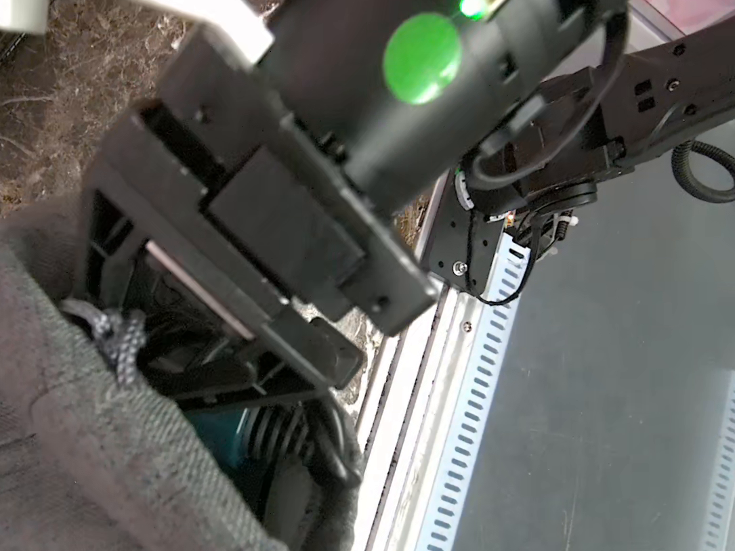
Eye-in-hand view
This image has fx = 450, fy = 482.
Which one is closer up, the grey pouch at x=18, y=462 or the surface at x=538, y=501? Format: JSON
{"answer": "grey pouch at x=18, y=462"}
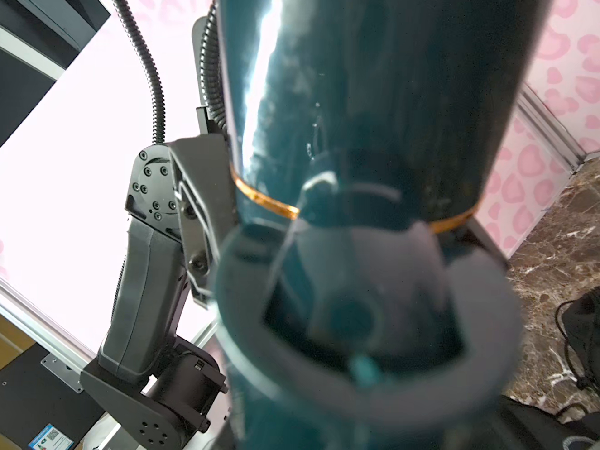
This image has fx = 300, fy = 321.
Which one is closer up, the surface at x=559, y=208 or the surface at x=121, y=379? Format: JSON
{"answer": "surface at x=121, y=379"}
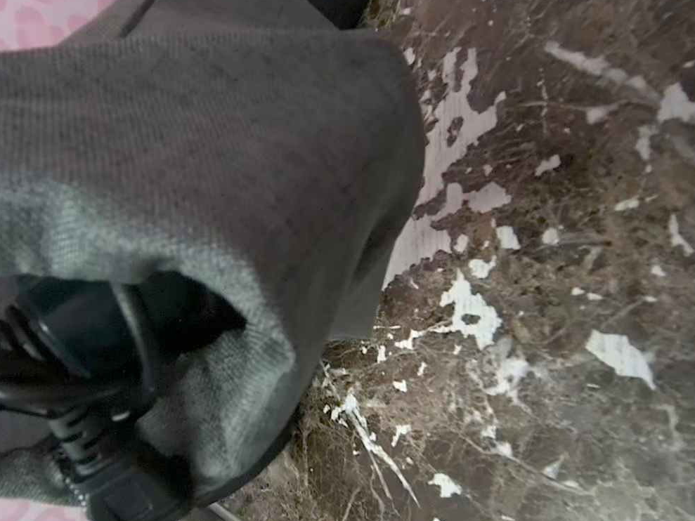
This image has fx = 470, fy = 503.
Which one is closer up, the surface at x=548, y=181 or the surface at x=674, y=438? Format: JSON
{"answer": "surface at x=674, y=438"}
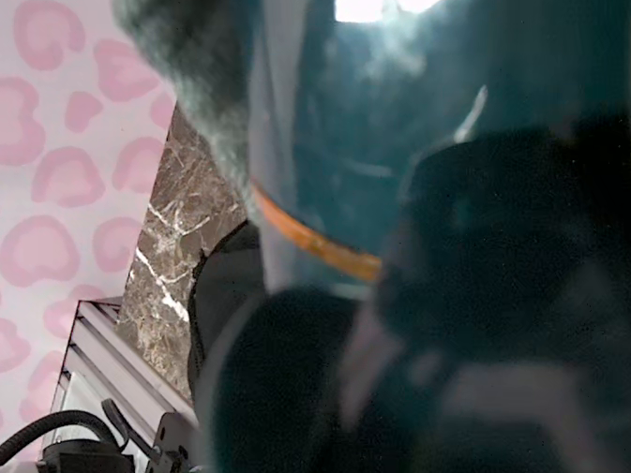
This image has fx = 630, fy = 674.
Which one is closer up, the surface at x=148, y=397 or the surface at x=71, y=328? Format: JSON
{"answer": "surface at x=148, y=397"}
